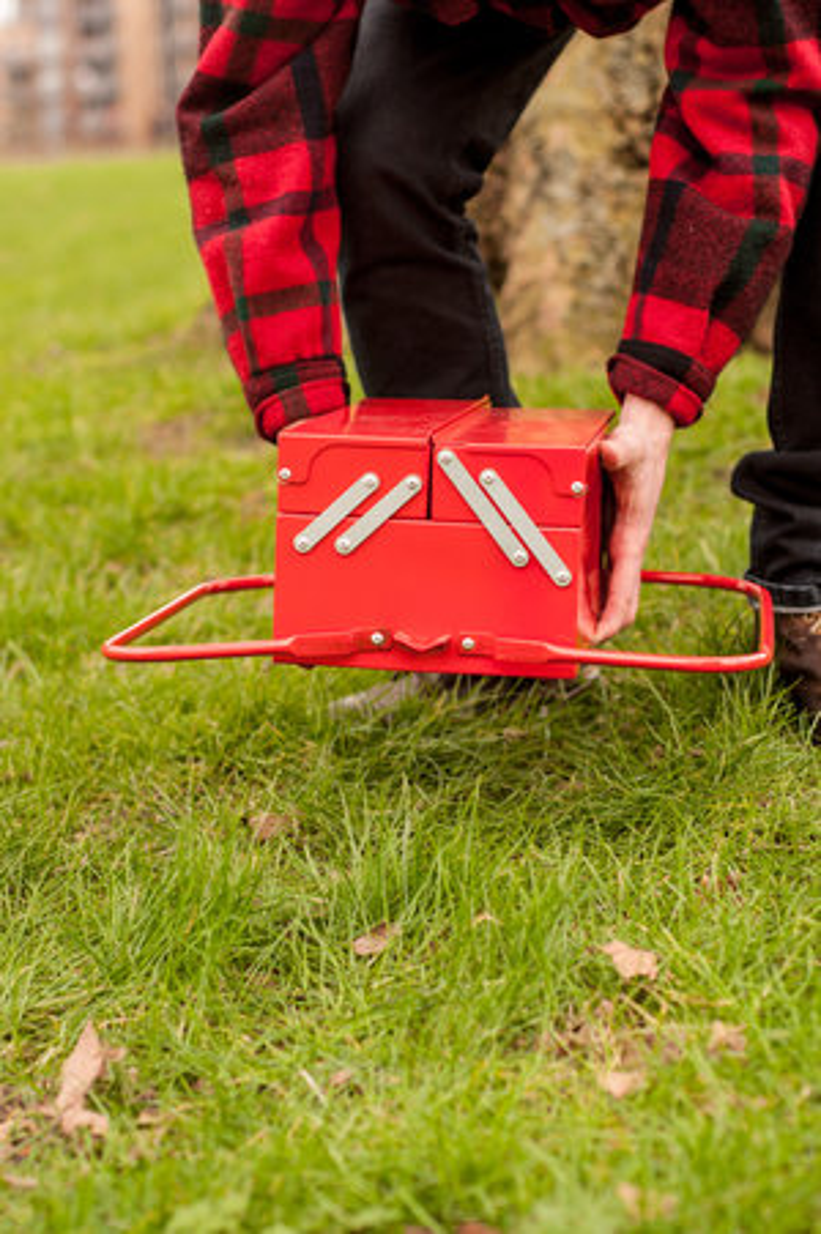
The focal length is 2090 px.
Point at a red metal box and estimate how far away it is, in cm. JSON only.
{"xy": [439, 548], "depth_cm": 141.8}
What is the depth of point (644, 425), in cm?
143.2
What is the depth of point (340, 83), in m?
1.54
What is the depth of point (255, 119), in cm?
151.2
